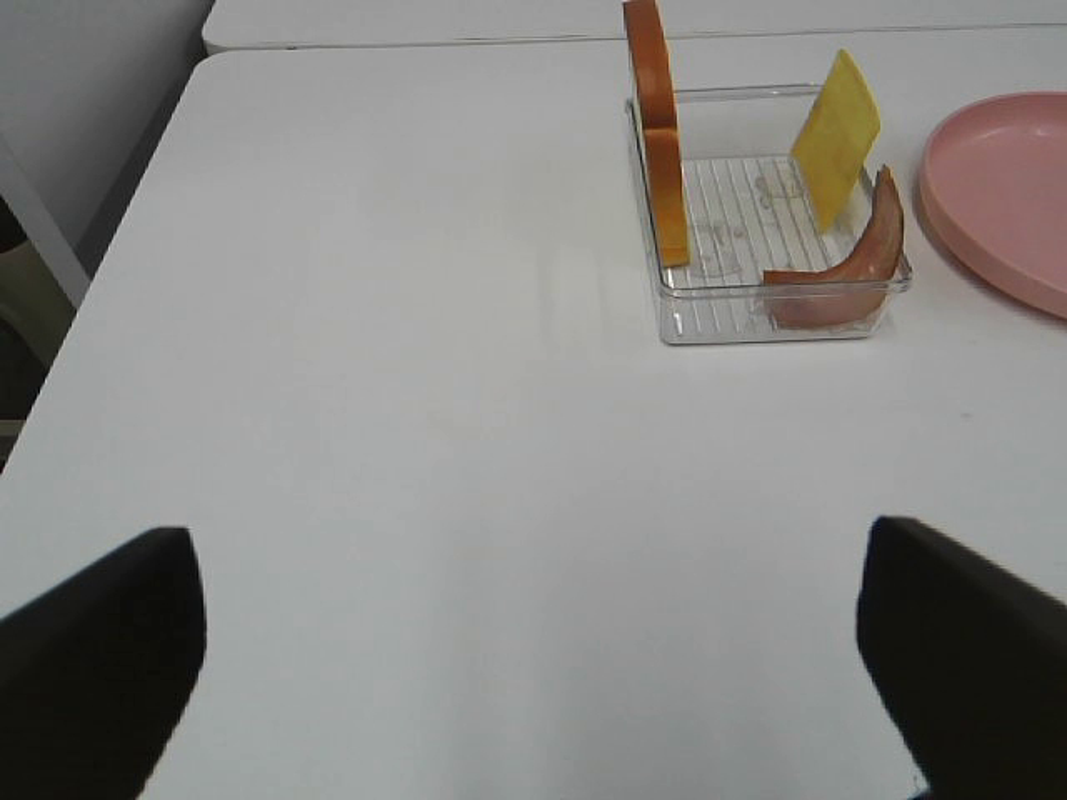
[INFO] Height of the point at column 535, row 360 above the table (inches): 0.0
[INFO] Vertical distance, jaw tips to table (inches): 9.6
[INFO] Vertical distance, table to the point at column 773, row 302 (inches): 1.2
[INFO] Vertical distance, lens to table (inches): 14.0
